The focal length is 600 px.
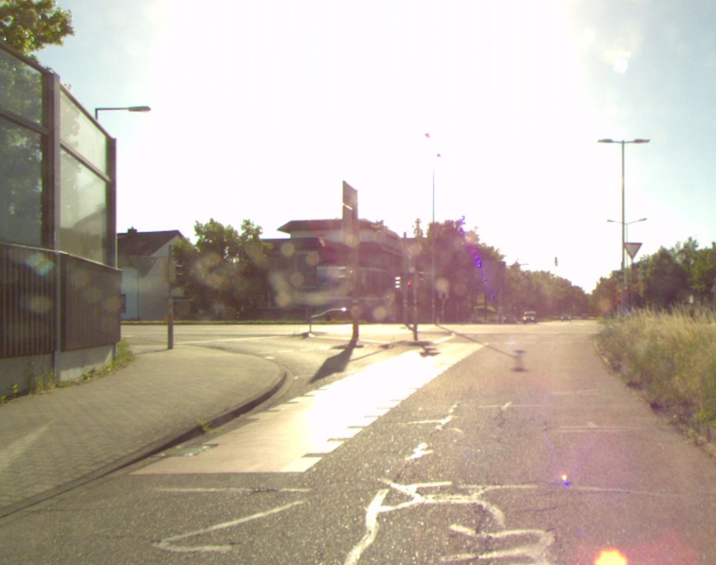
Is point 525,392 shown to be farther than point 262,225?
No

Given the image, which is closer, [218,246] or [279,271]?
[218,246]

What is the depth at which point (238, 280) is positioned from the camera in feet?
219

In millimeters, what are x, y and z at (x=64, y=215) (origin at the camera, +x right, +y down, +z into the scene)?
(-5162, -1209, 12951)

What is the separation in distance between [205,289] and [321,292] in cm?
1137

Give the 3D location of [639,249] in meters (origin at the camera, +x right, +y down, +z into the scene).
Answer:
(11.45, -1.38, 22.40)

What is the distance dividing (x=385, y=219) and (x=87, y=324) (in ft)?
70.1

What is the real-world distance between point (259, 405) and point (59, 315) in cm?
403

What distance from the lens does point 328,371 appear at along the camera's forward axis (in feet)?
51.8

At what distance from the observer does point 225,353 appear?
21.8m

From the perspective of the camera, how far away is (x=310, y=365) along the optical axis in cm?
1743

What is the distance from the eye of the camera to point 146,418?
377 inches

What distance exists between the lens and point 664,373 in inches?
360

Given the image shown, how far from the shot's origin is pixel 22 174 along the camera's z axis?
1154 centimetres

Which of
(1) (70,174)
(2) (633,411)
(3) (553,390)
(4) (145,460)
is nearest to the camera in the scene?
(4) (145,460)

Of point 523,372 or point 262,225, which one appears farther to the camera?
point 262,225

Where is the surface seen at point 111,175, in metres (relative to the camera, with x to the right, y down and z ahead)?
(-5.41, -2.45, 15.99)

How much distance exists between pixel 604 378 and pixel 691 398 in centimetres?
498

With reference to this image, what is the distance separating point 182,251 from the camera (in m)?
65.5

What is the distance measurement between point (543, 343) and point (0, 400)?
17.0m

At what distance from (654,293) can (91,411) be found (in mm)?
70592

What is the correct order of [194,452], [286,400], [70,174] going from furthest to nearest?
[70,174] > [286,400] > [194,452]

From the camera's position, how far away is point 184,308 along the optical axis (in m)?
71.7
